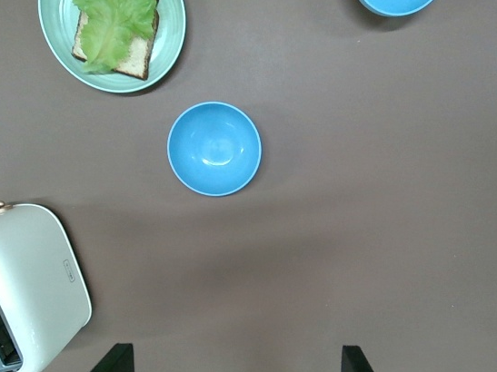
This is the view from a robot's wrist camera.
**Question:** Seen through the front of a slide of this image, which side holds the green plate at 57,12, left or right? Answer in JSON.
**Answer:** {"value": "left"}

**Question:** For a person standing where the camera is and facing the same way, which hand, left or right, is farther from the toaster at 29,304? Answer in JSON.
**Answer:** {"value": "right"}

